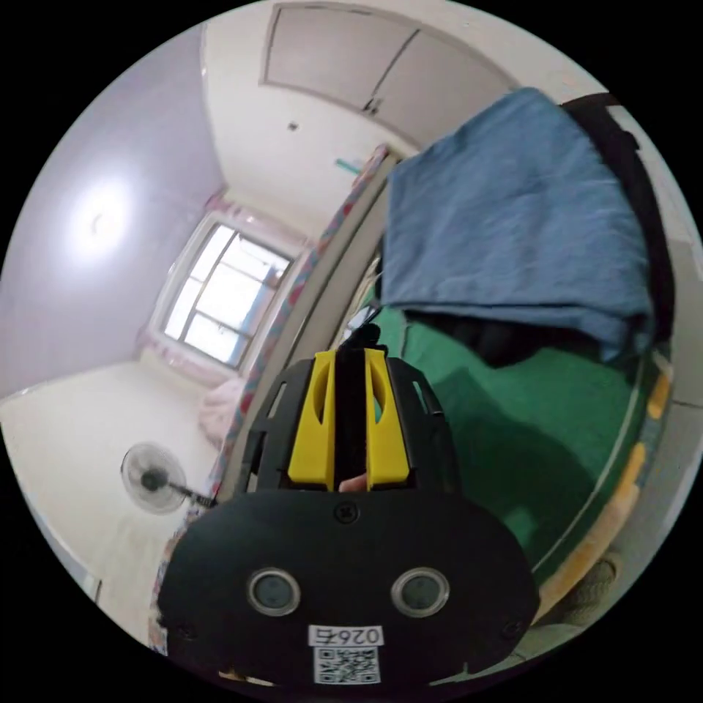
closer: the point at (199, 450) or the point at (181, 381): The point at (199, 450).
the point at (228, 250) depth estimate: 3.24m.
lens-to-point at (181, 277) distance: 2.97m.
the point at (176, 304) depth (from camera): 3.04m.
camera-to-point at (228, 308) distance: 3.44m.
